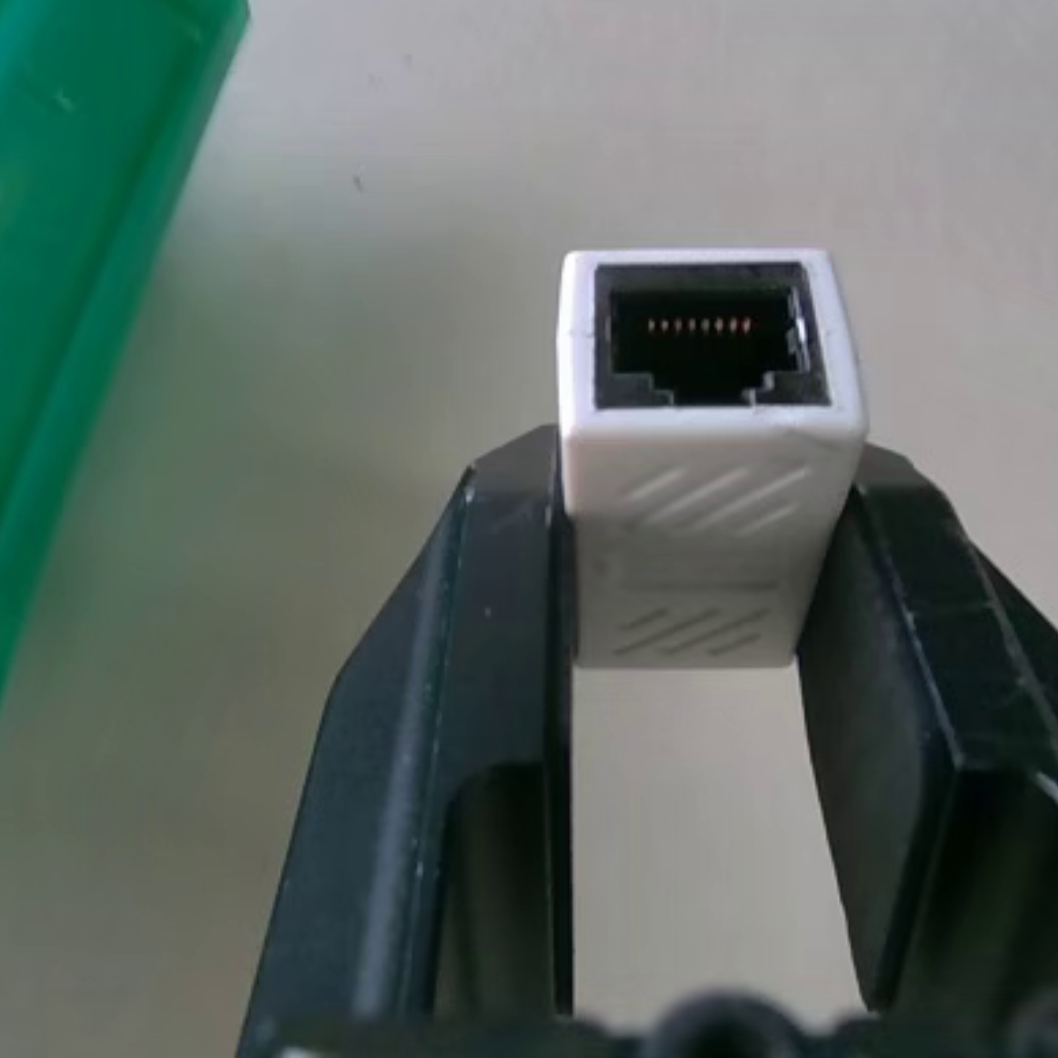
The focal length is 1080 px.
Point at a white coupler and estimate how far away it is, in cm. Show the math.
Location: (702, 448)
Endpoints: (563, 458), (860, 458)
Apparent size = 860 − 563 = 297 px
Actual size ≈ 2.0 cm
Distance from the camera = focal length × actual size / apparent size = 1080 × 2.0 / 297 = 7.3 cm
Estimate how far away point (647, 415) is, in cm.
7.2
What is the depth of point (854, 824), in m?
0.072
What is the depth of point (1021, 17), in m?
0.231
